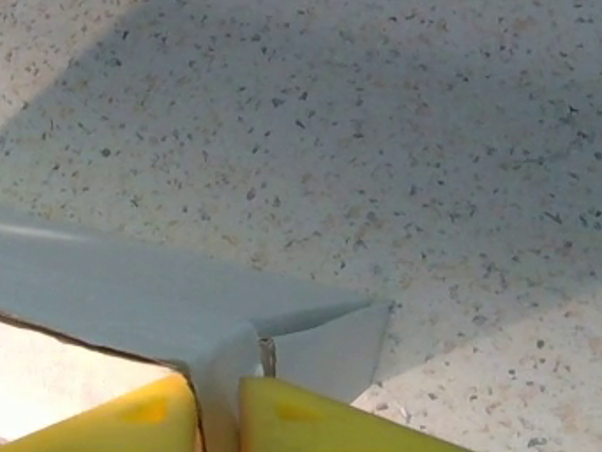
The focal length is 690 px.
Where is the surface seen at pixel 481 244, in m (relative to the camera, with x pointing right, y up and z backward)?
(0.055, -0.005, -0.225)

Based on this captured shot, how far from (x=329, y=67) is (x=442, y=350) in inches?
3.97

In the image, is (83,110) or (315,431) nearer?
(315,431)

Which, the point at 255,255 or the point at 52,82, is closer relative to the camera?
the point at 255,255

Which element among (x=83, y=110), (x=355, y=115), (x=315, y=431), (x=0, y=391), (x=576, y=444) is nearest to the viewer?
(x=315, y=431)

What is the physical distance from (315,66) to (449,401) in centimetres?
11.8

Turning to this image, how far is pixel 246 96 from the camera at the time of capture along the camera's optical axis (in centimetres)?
25.0

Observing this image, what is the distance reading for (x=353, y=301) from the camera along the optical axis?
0.744 feet

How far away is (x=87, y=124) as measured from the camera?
0.266 m

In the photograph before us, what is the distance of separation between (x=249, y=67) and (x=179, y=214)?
0.197 ft

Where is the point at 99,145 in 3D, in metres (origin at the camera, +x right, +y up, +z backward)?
(-0.079, 0.031, -0.263)

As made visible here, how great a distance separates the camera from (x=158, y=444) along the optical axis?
0.072 meters

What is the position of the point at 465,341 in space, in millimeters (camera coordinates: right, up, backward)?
(49, -35, -223)

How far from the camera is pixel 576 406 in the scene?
214 mm

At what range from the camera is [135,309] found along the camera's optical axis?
111 millimetres

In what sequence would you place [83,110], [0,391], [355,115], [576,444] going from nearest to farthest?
[0,391]
[576,444]
[355,115]
[83,110]

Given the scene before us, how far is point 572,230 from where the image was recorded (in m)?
0.219

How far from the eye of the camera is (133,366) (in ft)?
0.310

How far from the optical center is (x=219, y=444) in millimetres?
94

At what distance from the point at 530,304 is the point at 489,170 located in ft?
0.139

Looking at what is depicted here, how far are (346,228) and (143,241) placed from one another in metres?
0.076

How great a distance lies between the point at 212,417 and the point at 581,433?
0.507 ft

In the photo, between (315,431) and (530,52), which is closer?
(315,431)
